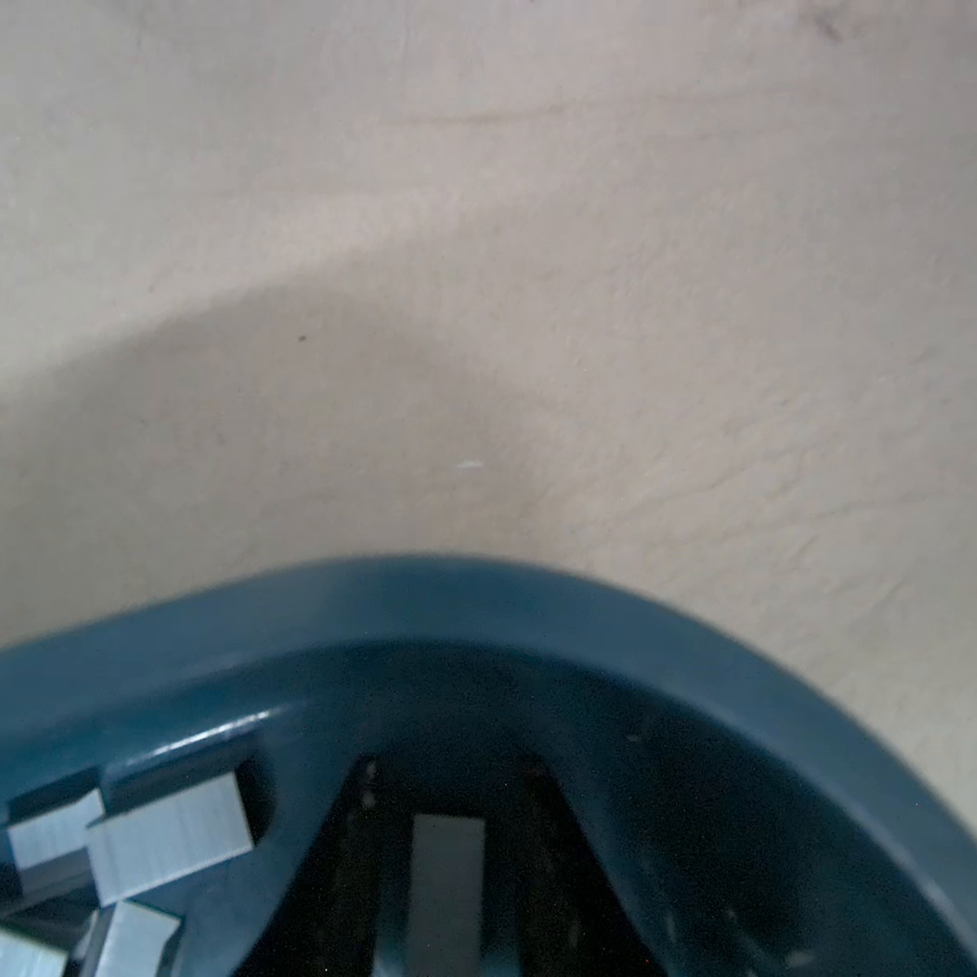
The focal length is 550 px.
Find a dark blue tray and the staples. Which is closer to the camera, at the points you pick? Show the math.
Dark blue tray: pixel (440, 593), depth ~ 4.1 cm
Staples: pixel (168, 837), depth ~ 9.4 cm
Comparison: 4.1 < 9.4
Closer: dark blue tray
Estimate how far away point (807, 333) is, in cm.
11.0
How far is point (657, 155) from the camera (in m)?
0.115
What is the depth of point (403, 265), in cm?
11.3
